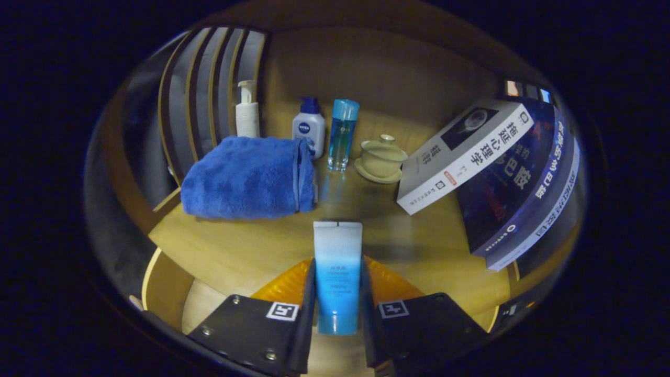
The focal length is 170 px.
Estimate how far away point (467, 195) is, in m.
0.25
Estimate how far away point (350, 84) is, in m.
0.25
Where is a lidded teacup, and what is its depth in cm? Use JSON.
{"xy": [382, 157], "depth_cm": 24.0}
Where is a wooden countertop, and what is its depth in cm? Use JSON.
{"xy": [241, 251], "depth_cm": 14.9}
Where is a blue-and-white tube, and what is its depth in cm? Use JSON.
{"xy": [337, 272], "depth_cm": 11.8}
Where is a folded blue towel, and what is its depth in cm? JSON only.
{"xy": [248, 178], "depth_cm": 15.9}
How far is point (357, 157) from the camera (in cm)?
35.1
